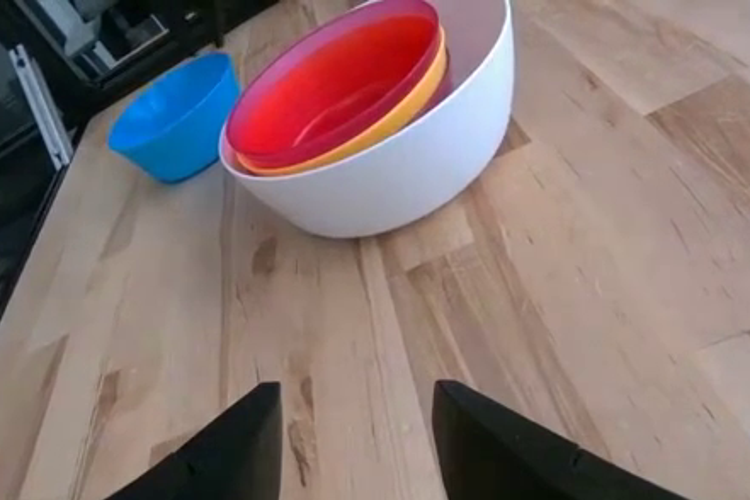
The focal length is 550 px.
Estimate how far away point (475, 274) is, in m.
0.239
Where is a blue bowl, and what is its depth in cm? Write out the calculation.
Location: (164, 133)
Opposite edges: (137, 164), (233, 76)
Span in pixels = √((233 − 137)² + (164 − 76)²) = 130 px
Actual span ≈ 10.0 cm
Distance from the camera = focal length × actual span / span in pixels = 550 × 10.0 / 130 = 42.3 cm
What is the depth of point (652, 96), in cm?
25.3
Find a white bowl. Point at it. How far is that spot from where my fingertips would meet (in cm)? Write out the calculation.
Where the fingertips would meet: at (359, 402), depth ≈ 10.9 cm
White bowl: at (373, 193), depth ≈ 25.2 cm
Ahead = object depth − fingertip depth = 25.2 − 10.9 = 14.3 cm
Right of the fingertips ≈ 2.0 cm
Down from the fingertips ≈ -7.1 cm
Straight-line distance = √(ahead² + right² + down²) = √(14.3² + 2.0² + (-7.1)²) = 16.1 cm
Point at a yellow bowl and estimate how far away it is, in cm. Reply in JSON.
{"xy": [402, 113], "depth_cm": 23.6}
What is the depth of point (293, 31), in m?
0.535
